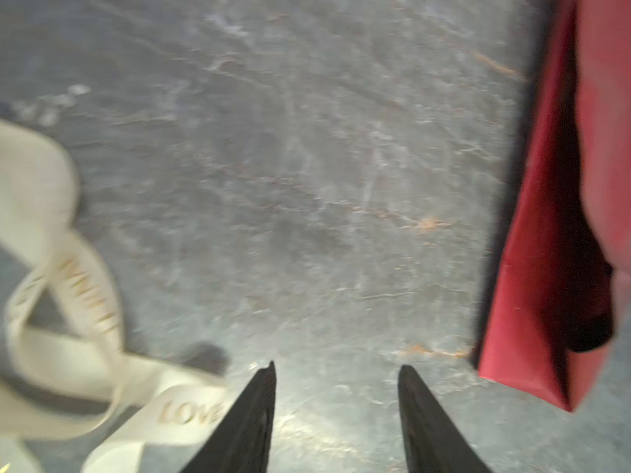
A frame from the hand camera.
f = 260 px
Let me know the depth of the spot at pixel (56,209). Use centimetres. 15.9 centimetres
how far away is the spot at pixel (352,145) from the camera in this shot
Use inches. 8.3 inches
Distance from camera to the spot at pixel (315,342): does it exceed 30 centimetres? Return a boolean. False
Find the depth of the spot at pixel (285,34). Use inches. 7.8 inches
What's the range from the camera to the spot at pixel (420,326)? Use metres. 0.222 metres
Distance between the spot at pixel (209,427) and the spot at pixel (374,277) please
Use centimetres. 14.0 centimetres
